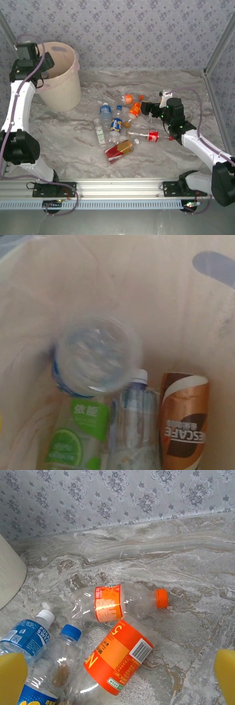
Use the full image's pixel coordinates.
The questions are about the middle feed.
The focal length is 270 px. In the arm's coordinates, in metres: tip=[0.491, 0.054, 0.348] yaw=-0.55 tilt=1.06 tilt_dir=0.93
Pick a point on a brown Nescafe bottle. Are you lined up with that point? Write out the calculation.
Brown Nescafe bottle: pixel (184, 420)
Spot straight below the gripper: (90, 469)
Error right in the image ≈ 0.100 m
Error up in the image ≈ 0.048 m
Image right, in the arm's axes = (cos(yaw), sin(yaw)) = (cos(-0.55), sin(-0.55)) = (0.853, -0.523)
Image up, in the arm's axes = (-sin(yaw), cos(yaw)) = (0.523, 0.853)
Move = error right × image right + error up × image up = 0.100 × (0.853, -0.523) + 0.048 × (0.523, 0.853) = (0.110, -0.011) m
Target = tip + move = (0.491, 0.054) + (0.110, -0.011) = (0.601, 0.043) m
Length of the move = √(0.110² + (-0.011)²) = 0.111 m
Lined up (within 0.02 m)? 0.111 ≥ 0.02, so no
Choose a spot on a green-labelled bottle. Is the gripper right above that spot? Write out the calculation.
Green-labelled bottle: pixel (77, 437)
Spot straight below the gripper: (90, 469)
Error right in the image ≈ -0.015 m
Error up in the image ≈ 0.027 m
Image right, in the arm's axes = (cos(yaw), sin(yaw)) = (cos(-0.55), sin(-0.55)) = (0.853, -0.523)
Image up, in the arm's axes = (-sin(yaw), cos(yaw)) = (0.523, 0.853)
Move = error right × image right + error up × image up = -0.015 × (0.853, -0.523) + 0.027 × (0.523, 0.853) = (0.001, 0.031) m
Target = tip + move = (0.491, 0.054) + (0.001, 0.031) = (0.492, 0.085) m
Length of the move = √(0.001² + 0.031²) = 0.031 m
Lined up (within 0.02 m)? 0.031 ≥ 0.02, so no
